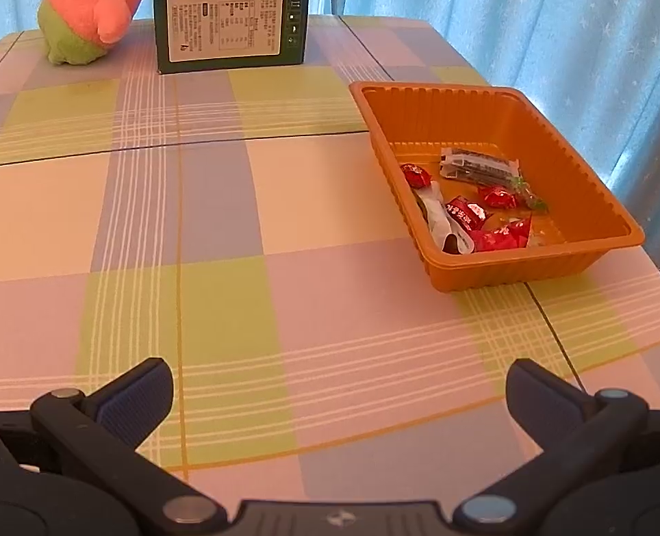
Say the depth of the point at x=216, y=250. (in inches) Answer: 16.5 inches.
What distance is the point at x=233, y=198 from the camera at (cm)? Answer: 46.9 centimetres.
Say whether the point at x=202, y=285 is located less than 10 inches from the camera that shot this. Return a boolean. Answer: False
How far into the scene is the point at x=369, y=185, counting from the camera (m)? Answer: 0.503 metres.
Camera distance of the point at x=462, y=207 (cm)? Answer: 46.2 centimetres.
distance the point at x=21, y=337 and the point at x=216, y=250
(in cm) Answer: 17.6 centimetres.
